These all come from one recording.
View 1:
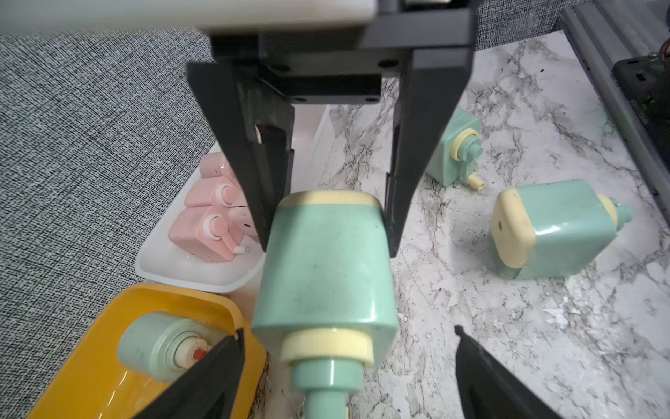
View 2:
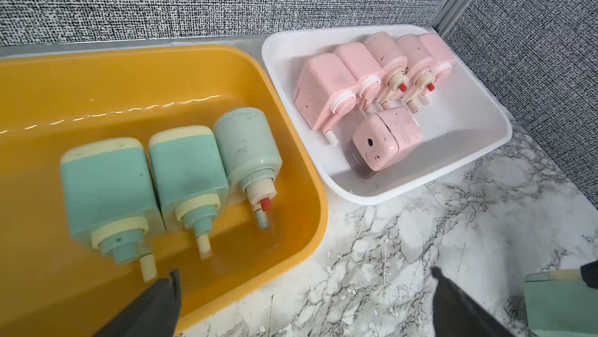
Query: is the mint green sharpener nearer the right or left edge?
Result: Left.
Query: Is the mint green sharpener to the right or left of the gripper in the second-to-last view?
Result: Right.
